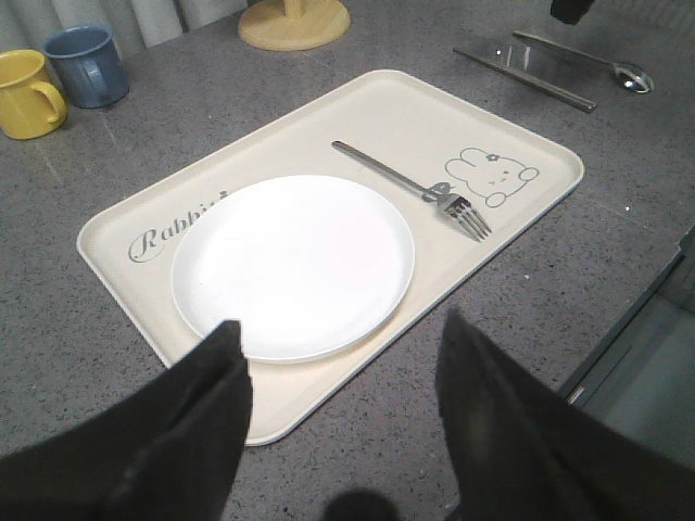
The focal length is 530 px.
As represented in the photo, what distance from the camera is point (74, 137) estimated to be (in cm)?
57.1

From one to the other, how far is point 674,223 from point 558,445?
0.424 m

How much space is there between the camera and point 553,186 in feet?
1.514

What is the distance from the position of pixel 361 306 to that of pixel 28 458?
320 millimetres

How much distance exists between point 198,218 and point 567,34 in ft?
1.629

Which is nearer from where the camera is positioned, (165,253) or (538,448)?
(538,448)

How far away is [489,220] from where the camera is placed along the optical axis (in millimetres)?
438

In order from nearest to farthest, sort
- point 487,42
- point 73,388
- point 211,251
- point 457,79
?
point 73,388 < point 211,251 < point 457,79 < point 487,42

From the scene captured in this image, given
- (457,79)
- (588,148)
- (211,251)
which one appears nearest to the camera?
(211,251)

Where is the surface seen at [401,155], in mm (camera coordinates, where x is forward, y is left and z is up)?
(506, -50, 77)

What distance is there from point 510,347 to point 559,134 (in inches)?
9.90

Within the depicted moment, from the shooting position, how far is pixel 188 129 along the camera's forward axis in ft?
1.859

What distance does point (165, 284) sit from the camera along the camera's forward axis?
41.3 centimetres

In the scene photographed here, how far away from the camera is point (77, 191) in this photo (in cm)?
50.7

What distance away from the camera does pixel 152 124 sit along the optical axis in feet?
1.898

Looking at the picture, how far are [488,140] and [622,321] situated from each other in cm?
21.3

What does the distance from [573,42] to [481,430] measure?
2.116 feet

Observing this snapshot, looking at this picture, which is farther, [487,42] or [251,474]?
[487,42]

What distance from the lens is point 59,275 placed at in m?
0.432

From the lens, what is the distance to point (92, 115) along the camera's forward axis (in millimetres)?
599

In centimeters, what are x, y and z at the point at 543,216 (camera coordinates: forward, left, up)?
(44.1, -16.1, 1.6)

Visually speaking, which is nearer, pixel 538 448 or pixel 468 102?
pixel 538 448

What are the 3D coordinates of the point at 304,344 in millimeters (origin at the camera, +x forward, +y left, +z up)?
(363, 30, -74)
